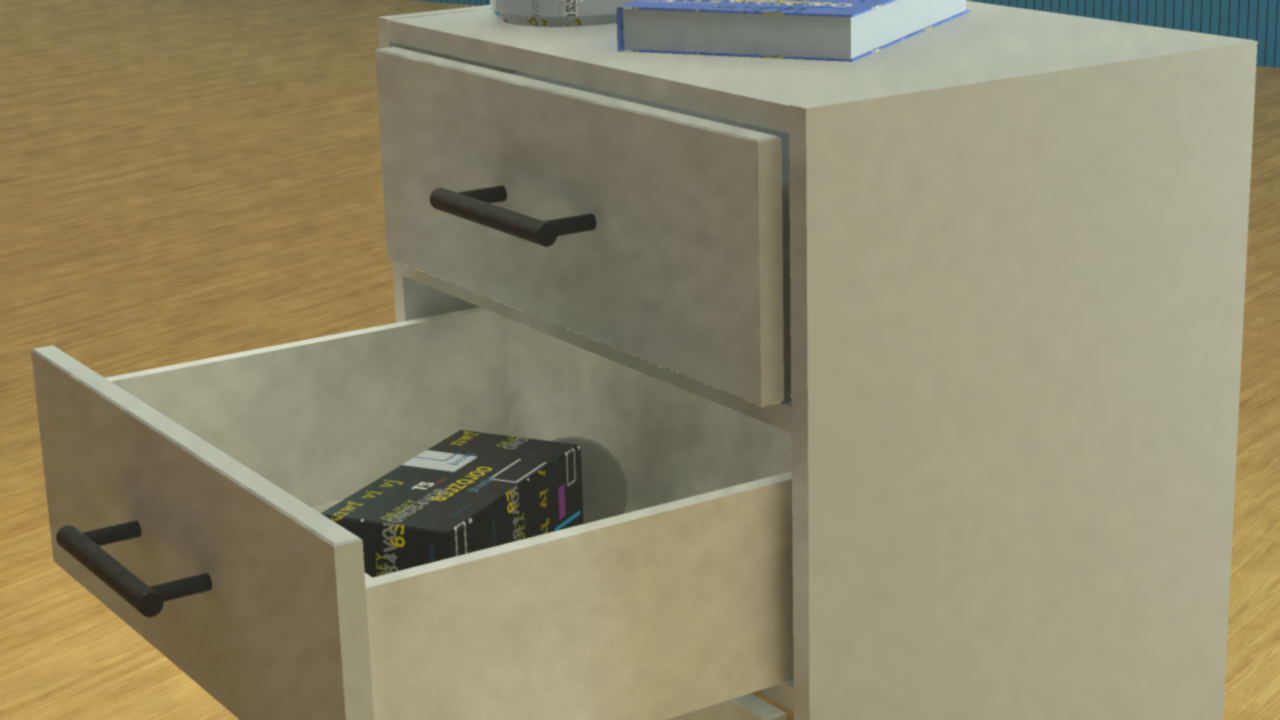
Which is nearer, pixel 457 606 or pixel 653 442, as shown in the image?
pixel 457 606

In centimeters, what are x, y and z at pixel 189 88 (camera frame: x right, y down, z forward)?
(-86.1, -51.9, 430.1)

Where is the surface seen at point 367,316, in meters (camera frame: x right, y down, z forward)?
(-0.321, -0.051, 2.653)

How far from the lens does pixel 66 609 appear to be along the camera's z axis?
180.7 centimetres

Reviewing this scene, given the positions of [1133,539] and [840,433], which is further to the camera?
[1133,539]

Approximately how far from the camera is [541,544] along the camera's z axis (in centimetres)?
90.5

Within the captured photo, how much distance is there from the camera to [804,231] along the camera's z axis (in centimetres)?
92.2

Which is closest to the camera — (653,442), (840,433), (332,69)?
(840,433)

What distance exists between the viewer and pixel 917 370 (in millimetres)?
971

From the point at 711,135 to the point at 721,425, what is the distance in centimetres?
19.9

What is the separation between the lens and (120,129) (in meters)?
3.895

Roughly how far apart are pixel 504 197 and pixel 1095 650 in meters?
0.359

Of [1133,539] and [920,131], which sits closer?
[920,131]

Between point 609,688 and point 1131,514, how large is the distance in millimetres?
284

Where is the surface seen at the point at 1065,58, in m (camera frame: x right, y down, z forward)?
(0.192, -0.136, 1.014)

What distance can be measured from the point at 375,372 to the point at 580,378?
0.114m

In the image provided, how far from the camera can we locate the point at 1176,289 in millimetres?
1051

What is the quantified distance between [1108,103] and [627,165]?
215 mm

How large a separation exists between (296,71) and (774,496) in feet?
11.921

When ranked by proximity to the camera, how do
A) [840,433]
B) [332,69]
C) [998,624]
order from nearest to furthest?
[840,433] < [998,624] < [332,69]

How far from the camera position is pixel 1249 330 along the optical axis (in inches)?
98.18

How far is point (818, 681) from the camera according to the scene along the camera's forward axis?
979 millimetres

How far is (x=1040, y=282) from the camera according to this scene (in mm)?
1001
